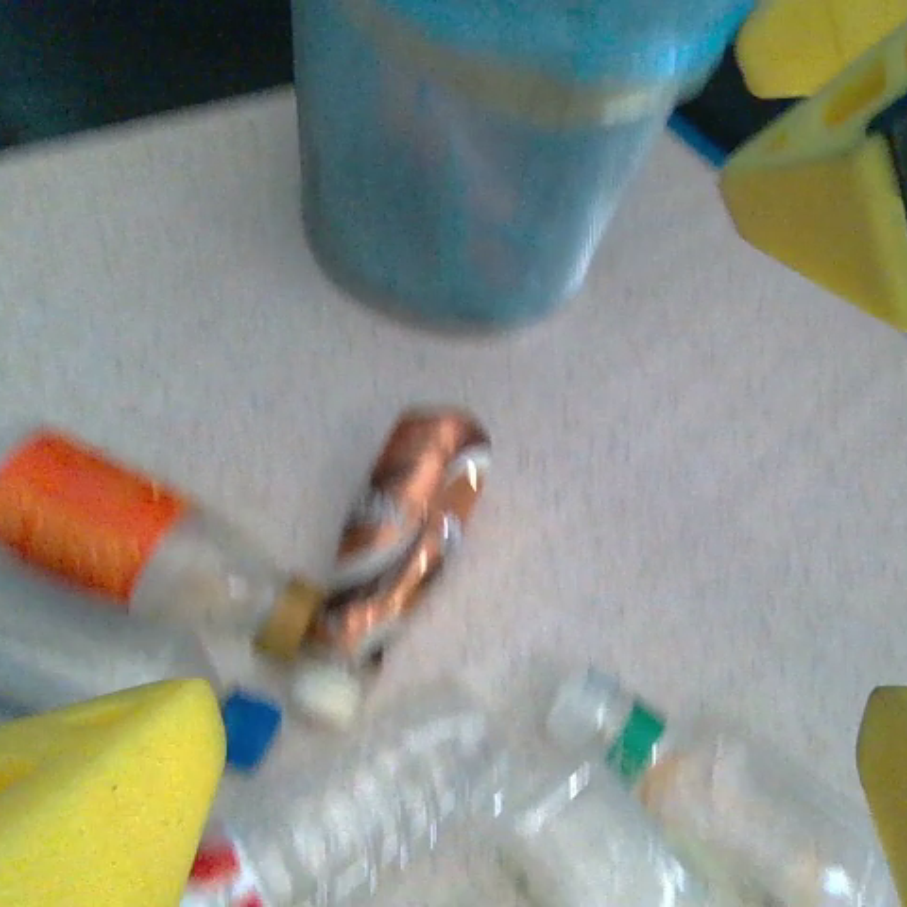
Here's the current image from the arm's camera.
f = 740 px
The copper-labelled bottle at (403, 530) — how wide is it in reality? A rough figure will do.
About 5 centimetres.
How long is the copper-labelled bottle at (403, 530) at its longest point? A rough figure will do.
About 14 centimetres.
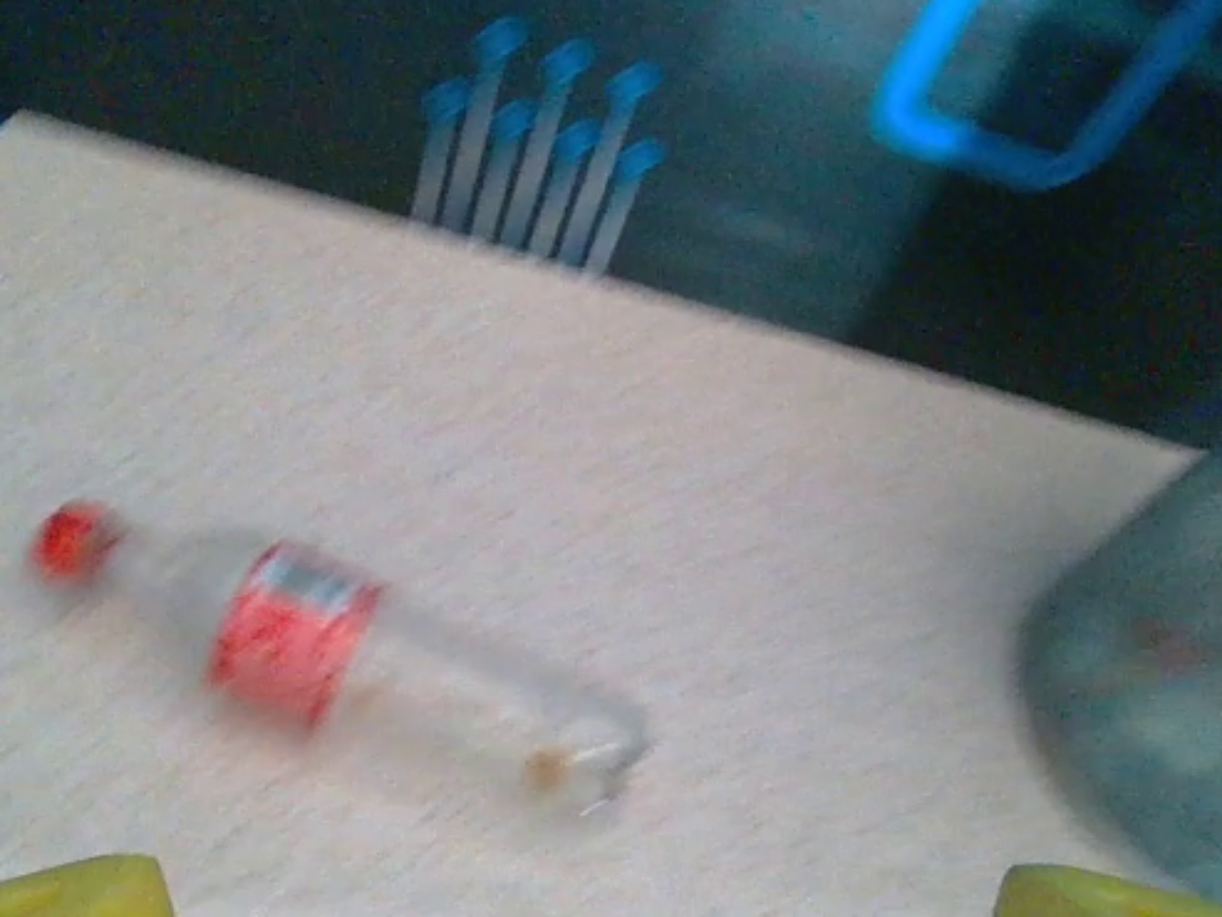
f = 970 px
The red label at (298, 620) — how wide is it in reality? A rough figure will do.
About 5 centimetres.
